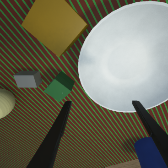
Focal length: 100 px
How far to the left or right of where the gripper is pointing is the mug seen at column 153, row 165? Just about 0.141 meters to the right.
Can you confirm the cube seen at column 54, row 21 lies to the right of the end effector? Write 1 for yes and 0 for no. 0
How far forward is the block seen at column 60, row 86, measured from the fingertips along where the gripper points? Close to 0.064 meters.
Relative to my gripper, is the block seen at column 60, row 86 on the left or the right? Left, that's it.
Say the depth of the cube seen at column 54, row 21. About 0.115 meters.
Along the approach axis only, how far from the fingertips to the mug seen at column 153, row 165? It's 0.038 meters.
